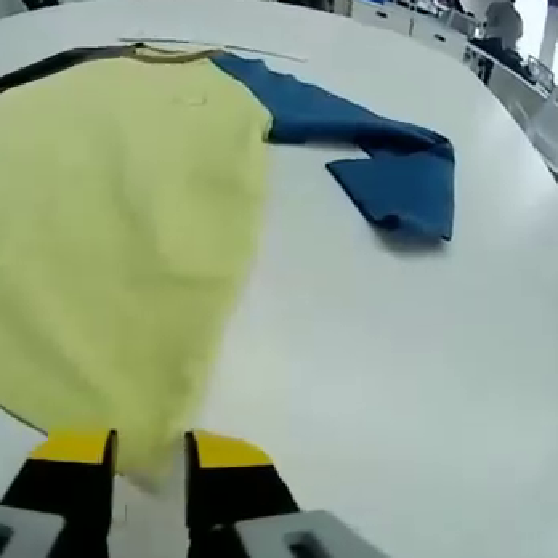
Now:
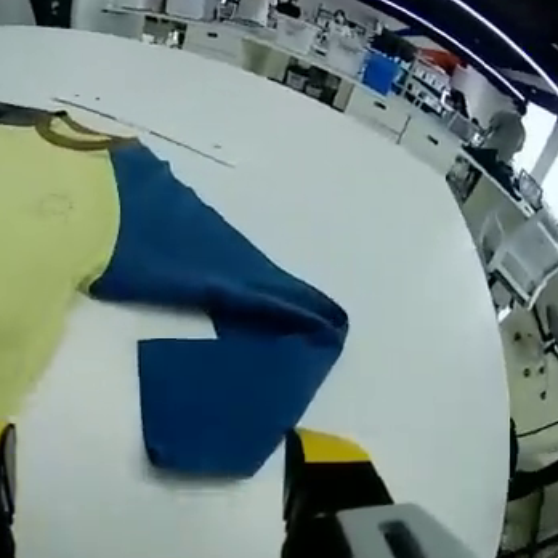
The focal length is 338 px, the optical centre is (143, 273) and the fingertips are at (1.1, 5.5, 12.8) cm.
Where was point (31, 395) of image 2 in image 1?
[266, 210]
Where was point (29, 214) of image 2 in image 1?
[171, 107]
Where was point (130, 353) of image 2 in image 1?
[324, 172]
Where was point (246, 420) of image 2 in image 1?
[426, 198]
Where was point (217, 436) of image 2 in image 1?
[416, 209]
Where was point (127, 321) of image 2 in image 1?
[308, 154]
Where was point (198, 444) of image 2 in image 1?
[409, 212]
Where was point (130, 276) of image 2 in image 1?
[293, 127]
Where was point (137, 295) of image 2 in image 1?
[306, 138]
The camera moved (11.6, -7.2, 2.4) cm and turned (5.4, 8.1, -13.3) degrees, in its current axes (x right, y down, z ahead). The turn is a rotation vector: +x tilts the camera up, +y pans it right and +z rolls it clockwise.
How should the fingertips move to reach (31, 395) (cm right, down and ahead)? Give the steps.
In image 1: (266, 210)
Lens distortion: too large to triangulate
Depth ≈ 17.5 cm
Right of the camera ≈ -6.4 cm
Down from the camera ≈ 6.9 cm
From the fingertips = (right, down, depth) - fingertips = (-6.4, 6.9, 17.5) - (1.1, 5.5, 12.8) = (-7.5, 1.4, 4.7) cm
Would closing now pinch that exact spot? no
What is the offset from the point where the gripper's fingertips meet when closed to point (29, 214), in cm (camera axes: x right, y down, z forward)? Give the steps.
In image 1: (171, 107)
Lens distortion: too large to triangulate
Depth ≈ 26.9 cm
Right of the camera ≈ -9.6 cm
Down from the camera ≈ -5.0 cm
From the fingertips = (right, down, depth) - fingertips = (-9.6, -5.0, 26.9) - (1.1, 5.5, 12.8) = (-10.7, -10.5, 14.1) cm
Would closing now pinch that exact spot? no
